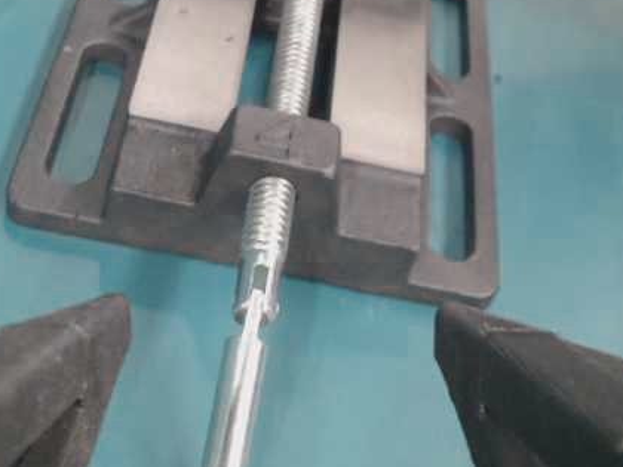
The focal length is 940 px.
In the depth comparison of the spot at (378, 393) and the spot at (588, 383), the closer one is the spot at (588, 383).
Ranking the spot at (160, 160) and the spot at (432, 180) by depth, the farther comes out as the spot at (432, 180).
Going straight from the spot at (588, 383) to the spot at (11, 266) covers 22 cm.
